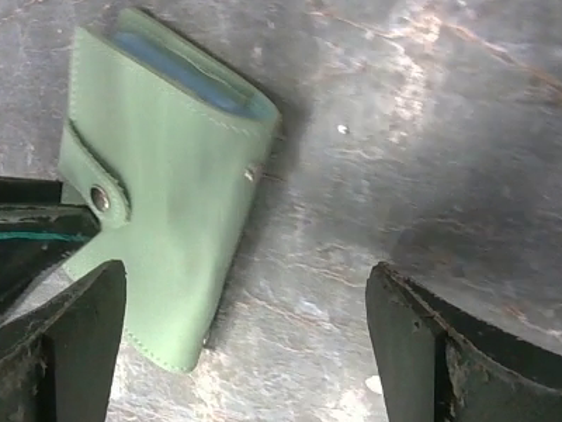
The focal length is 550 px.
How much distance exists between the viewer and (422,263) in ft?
0.492

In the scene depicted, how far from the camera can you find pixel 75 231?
0.634ft

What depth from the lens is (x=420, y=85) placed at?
0.450 feet

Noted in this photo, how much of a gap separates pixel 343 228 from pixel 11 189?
0.120 m

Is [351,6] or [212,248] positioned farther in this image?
[212,248]

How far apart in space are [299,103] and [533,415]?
109mm

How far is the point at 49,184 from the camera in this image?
203 millimetres

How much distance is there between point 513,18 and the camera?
0.122 m

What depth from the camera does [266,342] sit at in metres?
0.190

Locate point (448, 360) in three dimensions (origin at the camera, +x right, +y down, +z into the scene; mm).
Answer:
(27, 24, 91)

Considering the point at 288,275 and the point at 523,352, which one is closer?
the point at 523,352

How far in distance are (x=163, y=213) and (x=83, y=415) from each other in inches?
3.03

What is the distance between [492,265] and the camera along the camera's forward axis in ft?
0.458

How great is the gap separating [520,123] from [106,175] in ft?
0.414

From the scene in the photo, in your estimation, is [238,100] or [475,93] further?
[238,100]

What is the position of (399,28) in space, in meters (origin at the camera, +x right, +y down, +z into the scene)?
(0.029, -0.045, 0.136)

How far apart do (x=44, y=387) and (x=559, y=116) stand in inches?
4.60

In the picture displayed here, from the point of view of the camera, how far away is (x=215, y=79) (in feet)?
0.544

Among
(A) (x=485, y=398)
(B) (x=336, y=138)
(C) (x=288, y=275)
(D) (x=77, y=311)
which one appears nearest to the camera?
(A) (x=485, y=398)

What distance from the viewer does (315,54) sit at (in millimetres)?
150

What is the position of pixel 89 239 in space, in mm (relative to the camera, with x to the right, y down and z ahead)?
(-72, 11, 202)

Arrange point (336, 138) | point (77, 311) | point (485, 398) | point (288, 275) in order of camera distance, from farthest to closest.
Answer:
point (288, 275), point (336, 138), point (77, 311), point (485, 398)

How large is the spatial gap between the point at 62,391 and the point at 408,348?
2.65 inches
